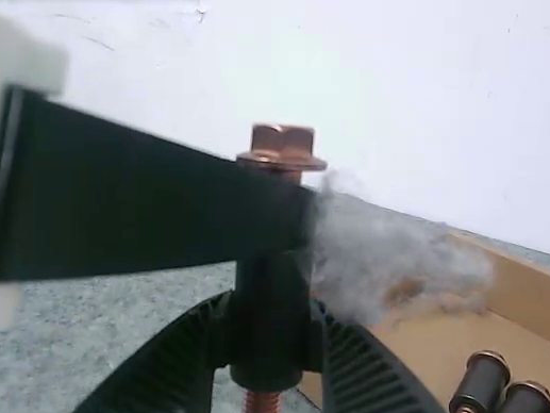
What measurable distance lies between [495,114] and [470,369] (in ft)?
0.931

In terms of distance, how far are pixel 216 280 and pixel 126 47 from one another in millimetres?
549

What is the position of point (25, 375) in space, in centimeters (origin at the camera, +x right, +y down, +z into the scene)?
(-12.1, 8.2, 24.0)

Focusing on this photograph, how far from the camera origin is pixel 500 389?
0.754ft

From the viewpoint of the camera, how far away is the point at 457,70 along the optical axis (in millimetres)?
452

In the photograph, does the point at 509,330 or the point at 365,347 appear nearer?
the point at 365,347

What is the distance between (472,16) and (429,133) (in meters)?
0.115

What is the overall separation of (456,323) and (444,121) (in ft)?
0.744

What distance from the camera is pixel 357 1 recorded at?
0.498 metres

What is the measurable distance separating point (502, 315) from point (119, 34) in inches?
26.86

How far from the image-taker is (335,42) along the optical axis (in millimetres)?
527

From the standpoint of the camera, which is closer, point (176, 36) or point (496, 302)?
point (496, 302)

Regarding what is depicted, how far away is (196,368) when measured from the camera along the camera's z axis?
9.6cm

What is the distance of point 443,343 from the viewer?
0.299 meters

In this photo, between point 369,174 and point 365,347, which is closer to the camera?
point 365,347

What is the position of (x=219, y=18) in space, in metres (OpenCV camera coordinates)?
(-0.071, -0.242, 0.624)

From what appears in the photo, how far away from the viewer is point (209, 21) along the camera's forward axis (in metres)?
0.636

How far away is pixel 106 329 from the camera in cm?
28.1

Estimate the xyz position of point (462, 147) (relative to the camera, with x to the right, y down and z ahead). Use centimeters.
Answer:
(18.6, -5.9, 46.8)

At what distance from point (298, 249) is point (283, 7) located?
1.663 ft

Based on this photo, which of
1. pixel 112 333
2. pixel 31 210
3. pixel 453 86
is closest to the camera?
pixel 31 210

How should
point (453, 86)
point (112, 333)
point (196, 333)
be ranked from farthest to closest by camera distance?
1. point (453, 86)
2. point (112, 333)
3. point (196, 333)

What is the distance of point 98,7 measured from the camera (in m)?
0.775
